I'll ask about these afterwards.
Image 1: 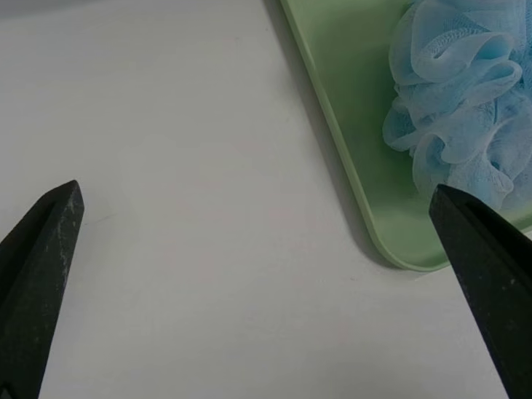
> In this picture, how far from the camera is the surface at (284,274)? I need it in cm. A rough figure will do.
28 centimeters or so.
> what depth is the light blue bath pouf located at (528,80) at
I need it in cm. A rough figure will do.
23 centimeters, roughly.
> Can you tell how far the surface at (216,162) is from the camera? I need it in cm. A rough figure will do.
The camera is 28 centimeters from the surface at (216,162).
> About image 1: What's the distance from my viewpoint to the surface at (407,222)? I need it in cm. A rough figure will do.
Roughly 31 centimeters from the viewpoint.
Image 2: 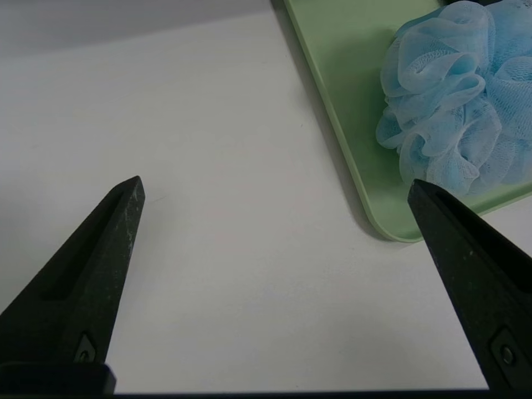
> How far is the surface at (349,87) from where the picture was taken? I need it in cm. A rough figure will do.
I'd estimate 31 centimeters.
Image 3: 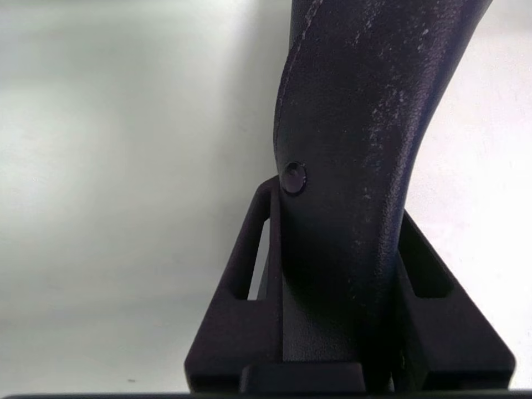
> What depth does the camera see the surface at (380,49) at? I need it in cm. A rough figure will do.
7 centimeters, roughly.
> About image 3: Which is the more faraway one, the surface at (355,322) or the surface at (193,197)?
The more distant is the surface at (193,197).
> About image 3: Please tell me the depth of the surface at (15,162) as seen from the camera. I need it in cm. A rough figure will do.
Its depth is about 17 centimeters.
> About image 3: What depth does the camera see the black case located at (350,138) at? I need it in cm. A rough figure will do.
The camera is 8 centimeters from the black case located at (350,138).
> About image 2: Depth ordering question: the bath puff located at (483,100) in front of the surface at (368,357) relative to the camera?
Yes.
